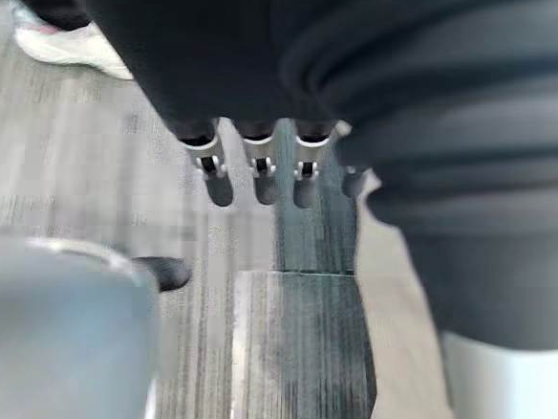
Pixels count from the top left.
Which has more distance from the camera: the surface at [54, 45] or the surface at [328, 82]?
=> It would be the surface at [54, 45].
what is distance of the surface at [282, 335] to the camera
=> That's 53.5 cm.
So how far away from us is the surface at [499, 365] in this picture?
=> Somewhere near 6.3 cm.
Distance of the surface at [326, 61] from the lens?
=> That's 6.4 cm.
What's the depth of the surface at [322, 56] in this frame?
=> It's 6.3 cm away.
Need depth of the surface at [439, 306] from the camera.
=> 7.1 cm, roughly.
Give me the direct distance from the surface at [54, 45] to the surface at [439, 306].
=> Looks like 72.5 cm.
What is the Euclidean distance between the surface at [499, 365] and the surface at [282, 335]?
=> Roughly 51.5 cm.
